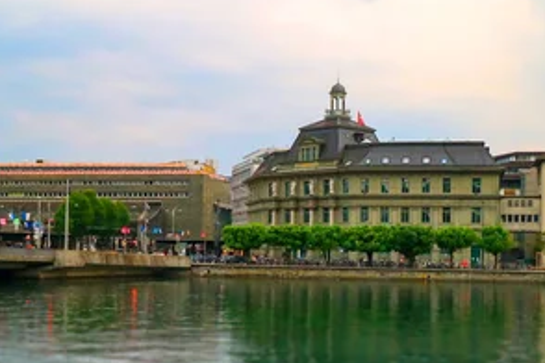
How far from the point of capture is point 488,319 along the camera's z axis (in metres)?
57.8

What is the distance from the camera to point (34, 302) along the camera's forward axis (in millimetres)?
68733

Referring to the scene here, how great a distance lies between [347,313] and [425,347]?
62.0 feet

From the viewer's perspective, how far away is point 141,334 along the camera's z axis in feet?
154

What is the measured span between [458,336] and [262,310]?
18.9 metres

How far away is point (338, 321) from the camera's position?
54855 millimetres

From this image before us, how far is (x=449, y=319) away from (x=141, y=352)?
2333 cm

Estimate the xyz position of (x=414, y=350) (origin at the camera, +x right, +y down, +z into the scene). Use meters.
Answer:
(5.52, 6.61, 40.23)

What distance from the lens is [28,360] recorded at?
3631 centimetres

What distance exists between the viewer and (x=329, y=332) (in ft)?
158

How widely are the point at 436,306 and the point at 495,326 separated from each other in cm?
1623

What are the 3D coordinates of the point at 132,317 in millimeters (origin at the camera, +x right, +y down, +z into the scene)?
(-7696, 7502, 57048)

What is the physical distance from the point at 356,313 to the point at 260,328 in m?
12.0

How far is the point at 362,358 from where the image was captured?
3770 centimetres

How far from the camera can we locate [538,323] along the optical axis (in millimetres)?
55468

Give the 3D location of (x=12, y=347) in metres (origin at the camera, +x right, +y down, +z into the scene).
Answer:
(-10.14, 6.47, 40.38)

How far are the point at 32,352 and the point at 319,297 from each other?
42.3 m

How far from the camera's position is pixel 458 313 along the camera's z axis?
2438 inches
